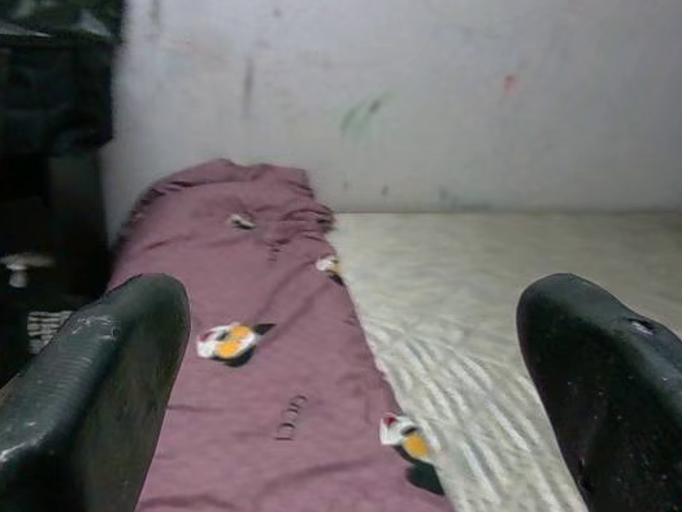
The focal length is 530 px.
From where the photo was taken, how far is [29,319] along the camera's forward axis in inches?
41.94

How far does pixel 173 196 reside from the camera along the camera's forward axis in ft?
4.190

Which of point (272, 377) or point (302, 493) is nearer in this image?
point (302, 493)

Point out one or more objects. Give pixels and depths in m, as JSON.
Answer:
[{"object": "maroon blanket", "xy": [281, 403], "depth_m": 0.697}]

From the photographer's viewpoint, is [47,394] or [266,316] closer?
[47,394]

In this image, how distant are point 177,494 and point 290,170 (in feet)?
3.291

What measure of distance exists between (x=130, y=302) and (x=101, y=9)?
135.4 centimetres

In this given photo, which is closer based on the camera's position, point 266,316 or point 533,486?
point 533,486

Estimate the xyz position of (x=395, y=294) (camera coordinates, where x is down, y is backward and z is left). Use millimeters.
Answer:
(77, -1061, -107)

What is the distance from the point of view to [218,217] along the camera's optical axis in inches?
47.93

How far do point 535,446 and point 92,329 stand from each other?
2.336 feet

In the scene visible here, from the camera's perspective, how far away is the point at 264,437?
2.082ft

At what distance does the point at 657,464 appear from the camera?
0.212ft

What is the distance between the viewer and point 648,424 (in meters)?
0.066

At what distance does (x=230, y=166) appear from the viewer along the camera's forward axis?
54.13 inches

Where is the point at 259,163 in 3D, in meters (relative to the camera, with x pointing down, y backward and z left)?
(-0.250, -1.432, 0.224)

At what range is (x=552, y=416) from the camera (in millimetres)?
89

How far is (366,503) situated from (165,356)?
1.713 ft
